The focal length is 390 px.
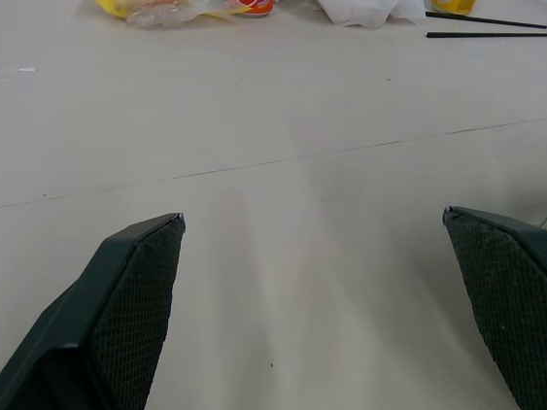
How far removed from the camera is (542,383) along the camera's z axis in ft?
0.209

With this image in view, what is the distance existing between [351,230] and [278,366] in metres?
0.086

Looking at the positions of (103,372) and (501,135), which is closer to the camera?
(103,372)

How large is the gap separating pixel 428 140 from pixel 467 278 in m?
0.217

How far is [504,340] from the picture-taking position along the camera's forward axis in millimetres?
74

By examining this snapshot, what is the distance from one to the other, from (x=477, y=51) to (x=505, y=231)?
450 mm

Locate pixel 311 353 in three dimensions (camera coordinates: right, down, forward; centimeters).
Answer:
(1.6, 6.2, 16.0)

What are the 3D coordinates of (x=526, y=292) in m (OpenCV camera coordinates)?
(0.046, 0.016, 0.068)

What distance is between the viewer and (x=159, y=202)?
0.691 ft

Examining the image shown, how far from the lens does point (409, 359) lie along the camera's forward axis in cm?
15.9

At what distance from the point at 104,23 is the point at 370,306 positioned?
0.381 metres

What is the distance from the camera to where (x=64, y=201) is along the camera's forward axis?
206 mm

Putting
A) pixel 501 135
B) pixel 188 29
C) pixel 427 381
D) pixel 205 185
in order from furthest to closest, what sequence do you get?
1. pixel 188 29
2. pixel 501 135
3. pixel 205 185
4. pixel 427 381

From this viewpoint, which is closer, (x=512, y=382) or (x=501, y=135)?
(x=512, y=382)

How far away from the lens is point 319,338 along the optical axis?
16.4 centimetres

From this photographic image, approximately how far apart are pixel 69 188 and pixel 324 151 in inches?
6.19

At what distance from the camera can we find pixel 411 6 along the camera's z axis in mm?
453

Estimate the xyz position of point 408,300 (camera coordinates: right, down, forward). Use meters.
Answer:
(0.064, 0.046, 0.180)

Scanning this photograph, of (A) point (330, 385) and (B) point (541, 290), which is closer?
(B) point (541, 290)

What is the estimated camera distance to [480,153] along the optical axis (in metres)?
0.279

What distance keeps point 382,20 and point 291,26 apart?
10.9cm

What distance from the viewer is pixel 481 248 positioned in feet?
0.272

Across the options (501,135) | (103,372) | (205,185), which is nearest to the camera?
(103,372)
